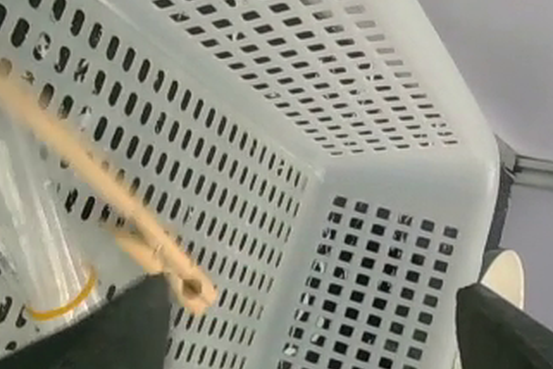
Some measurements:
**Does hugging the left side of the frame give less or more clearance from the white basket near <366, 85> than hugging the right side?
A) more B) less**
A)

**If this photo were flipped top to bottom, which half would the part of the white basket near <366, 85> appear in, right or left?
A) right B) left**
A)

